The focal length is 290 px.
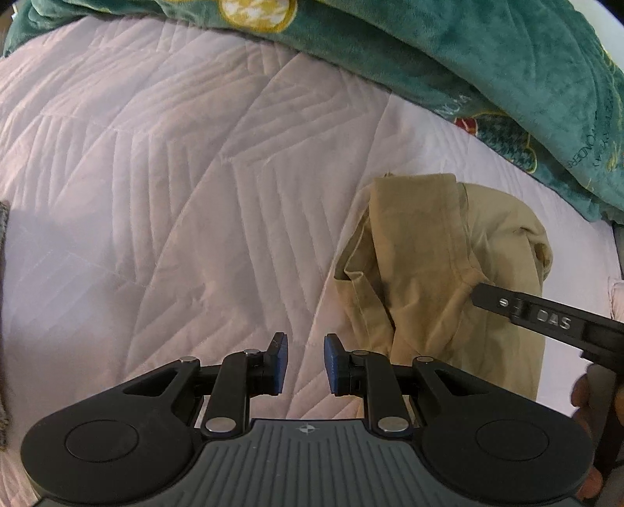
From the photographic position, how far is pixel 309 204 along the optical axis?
0.255 meters

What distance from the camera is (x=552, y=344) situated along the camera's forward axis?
1.040 ft

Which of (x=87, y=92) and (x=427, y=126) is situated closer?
(x=87, y=92)

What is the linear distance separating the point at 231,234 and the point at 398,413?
7.73 inches

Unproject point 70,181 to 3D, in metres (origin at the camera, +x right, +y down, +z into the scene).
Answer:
(-0.224, -0.080, 0.197)

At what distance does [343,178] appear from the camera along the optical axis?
0.272 m

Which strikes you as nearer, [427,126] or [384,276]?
[384,276]

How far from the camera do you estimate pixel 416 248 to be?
0.242 metres

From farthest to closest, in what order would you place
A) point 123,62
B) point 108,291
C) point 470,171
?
1. point 470,171
2. point 123,62
3. point 108,291

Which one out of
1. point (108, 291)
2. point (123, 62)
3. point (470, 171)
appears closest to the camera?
point (108, 291)

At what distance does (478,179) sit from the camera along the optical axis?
0.338 meters

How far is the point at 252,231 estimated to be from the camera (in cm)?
23.4

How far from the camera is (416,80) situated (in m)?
0.293

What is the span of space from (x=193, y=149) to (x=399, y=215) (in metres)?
0.192

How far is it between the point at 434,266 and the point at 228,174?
0.196 m

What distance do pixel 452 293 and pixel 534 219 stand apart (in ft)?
0.587

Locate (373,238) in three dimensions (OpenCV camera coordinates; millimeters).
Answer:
(53, -24, 249)

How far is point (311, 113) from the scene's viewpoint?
28.2 cm

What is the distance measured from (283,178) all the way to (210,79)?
150mm

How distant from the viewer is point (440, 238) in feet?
0.805

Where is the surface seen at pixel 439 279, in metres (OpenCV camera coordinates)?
(0.111, 0.011, 0.239)

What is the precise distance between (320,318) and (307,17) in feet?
1.030

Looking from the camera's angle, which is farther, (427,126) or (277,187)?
(427,126)
